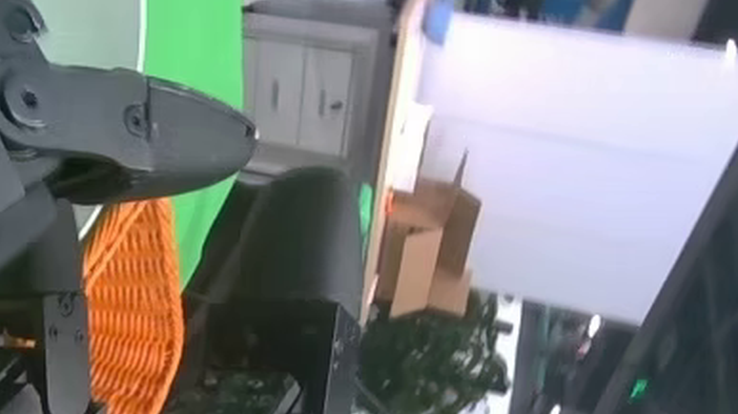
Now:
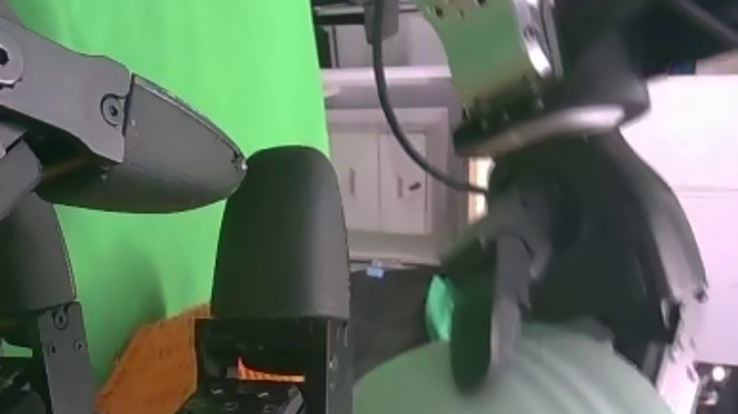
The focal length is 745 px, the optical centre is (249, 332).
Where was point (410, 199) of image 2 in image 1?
[331, 118]
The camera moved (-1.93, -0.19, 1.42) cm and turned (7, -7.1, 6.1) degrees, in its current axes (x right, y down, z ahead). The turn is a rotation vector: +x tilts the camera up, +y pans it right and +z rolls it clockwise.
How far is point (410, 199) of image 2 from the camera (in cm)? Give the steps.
In image 1: (331, 118)
Lens distortion: small
Without the rotation = (331, 118) rotated by (-7, 7.1, -6.1) degrees = (404, 198)
Shift in x = 404 - 410 = -6 px, too small to triangulate
Depth: about 219.3 cm
